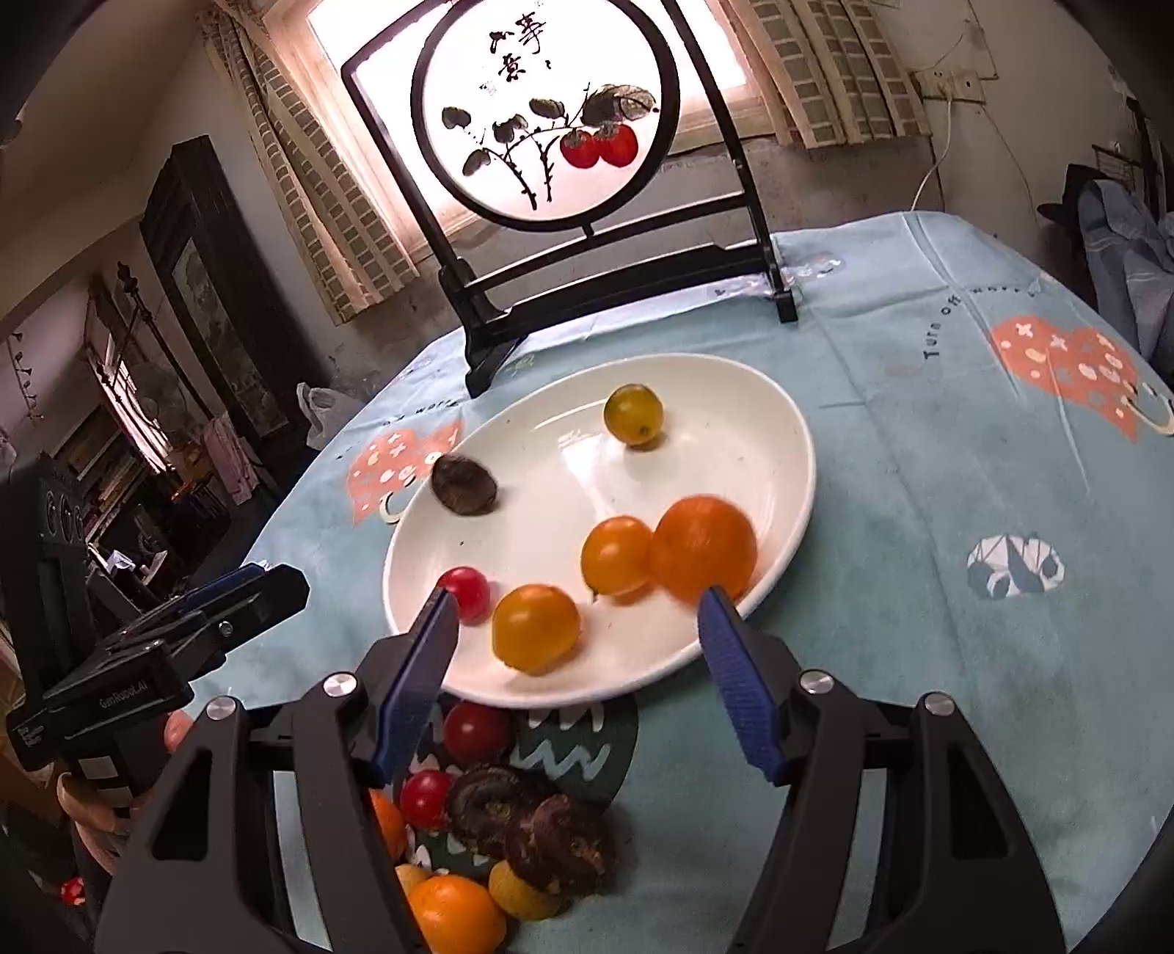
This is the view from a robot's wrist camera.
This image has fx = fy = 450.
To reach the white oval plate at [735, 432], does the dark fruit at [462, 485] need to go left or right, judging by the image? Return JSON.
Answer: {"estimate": "right"}
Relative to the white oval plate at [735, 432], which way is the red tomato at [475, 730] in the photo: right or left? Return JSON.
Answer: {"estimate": "left"}
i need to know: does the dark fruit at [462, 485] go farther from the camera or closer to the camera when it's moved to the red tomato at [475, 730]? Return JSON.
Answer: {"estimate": "closer"}
